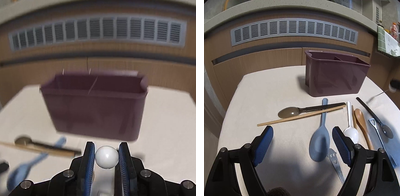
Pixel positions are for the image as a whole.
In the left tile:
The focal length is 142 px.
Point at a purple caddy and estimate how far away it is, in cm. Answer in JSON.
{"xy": [96, 110], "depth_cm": 23.0}
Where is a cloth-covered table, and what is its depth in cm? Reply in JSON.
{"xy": [176, 137], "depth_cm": 26.4}
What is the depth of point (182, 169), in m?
0.205
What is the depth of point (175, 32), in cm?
31.7
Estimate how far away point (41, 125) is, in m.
0.313
